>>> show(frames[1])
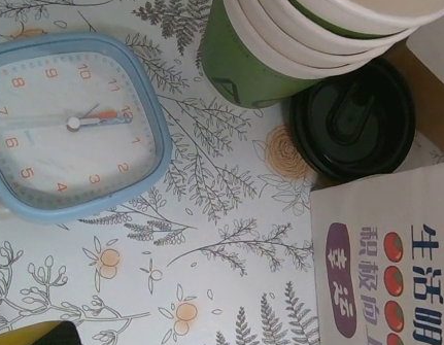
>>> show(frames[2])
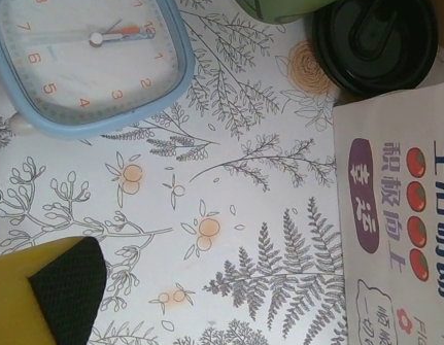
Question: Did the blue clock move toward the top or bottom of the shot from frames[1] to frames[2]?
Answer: top

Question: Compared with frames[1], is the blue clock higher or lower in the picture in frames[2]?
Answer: higher

